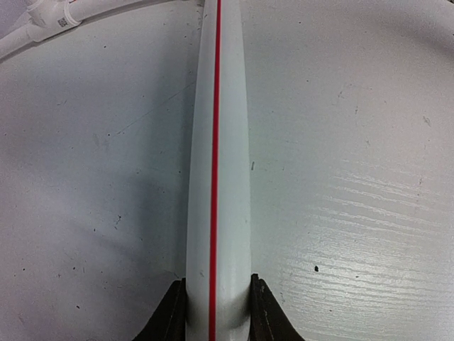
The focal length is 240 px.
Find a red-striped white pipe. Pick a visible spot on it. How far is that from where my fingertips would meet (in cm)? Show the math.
Where the fingertips would meet: at (221, 288), depth ≈ 9.4 cm
Red-striped white pipe: at (218, 259), depth ≈ 8.8 cm
Ahead = object depth − fingertip depth = 8.8 − 9.4 = -0.6 cm
Right of the fingertips ≈ -0.1 cm
Down from the fingertips ≈ -1.6 cm
Total distance = √(ahead² + right² + down²) = √((-0.6)² + (-0.1)² + (-1.6)²) = 1.7 cm
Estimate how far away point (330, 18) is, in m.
0.146
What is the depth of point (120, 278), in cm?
10.3
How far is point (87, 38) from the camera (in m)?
0.181
